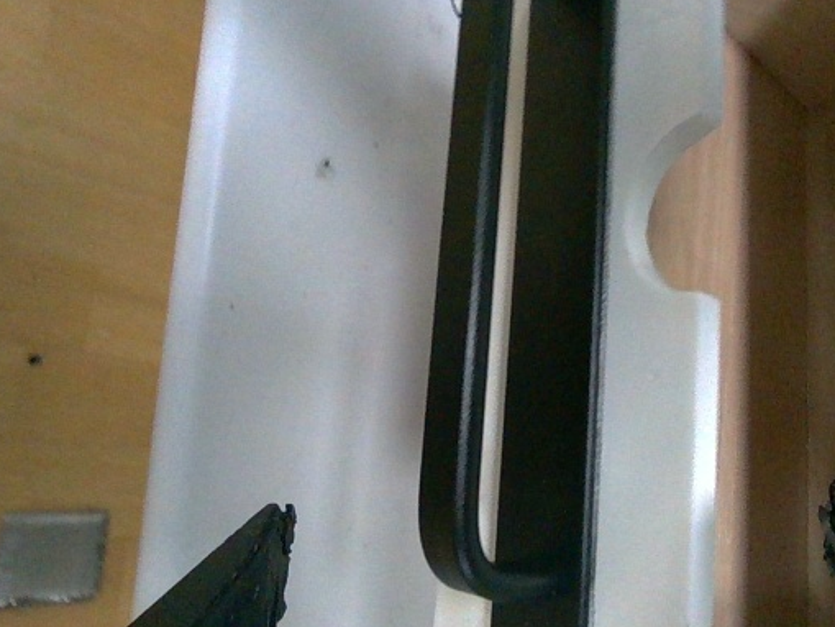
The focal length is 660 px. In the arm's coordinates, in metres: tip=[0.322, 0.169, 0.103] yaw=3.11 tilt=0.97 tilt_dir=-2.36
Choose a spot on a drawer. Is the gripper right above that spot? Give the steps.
Drawer: pixel (312, 286)
Spot straight below the gripper: (114, 458)
Gap right in the image ≈ 0.078 m
Gap up in the image ≈ 0.077 m
Image right, in the arm's axes = (cos(yaw), sin(yaw)) = (cos(3.11), sin(3.11)) = (-1.000, 0.032)
Image up, in the arm's axes = (-sin(yaw), cos(yaw)) = (-0.032, -1.000)
Move = gap right × image right + gap up × image up = 0.078 × (-1.000, 0.032) + 0.077 × (-0.032, -1.000) = (-0.080, -0.075) m
New position = tip + move = (0.322, 0.169) + (-0.080, -0.075) = (0.242, 0.094) m
Length of the move = √((-0.080)² + (-0.075)²) = 0.110 m
Lined up (within 0.02 m)? 0.110 ≥ 0.02, so no
